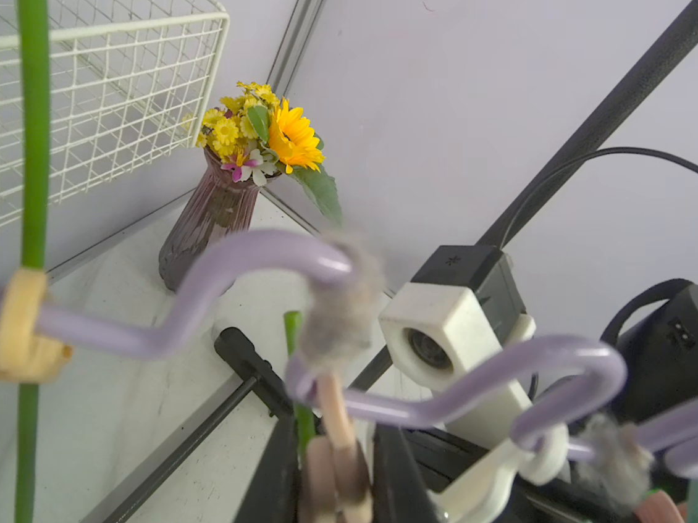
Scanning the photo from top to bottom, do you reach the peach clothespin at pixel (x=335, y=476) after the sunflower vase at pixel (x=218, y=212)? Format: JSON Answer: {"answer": "yes"}
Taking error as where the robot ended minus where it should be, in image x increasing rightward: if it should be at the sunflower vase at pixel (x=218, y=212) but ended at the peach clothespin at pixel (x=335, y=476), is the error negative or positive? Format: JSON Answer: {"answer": "positive"}
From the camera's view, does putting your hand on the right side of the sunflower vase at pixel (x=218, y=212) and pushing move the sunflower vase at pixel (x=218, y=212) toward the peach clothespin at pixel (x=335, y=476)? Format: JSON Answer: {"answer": "no"}
